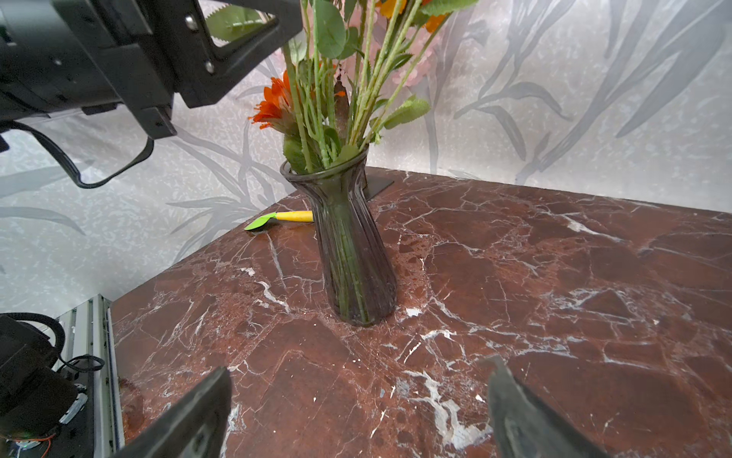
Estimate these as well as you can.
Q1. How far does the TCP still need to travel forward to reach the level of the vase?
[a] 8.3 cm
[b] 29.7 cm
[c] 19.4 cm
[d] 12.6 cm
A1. [c]

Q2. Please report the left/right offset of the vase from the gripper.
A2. Left 0.9 cm

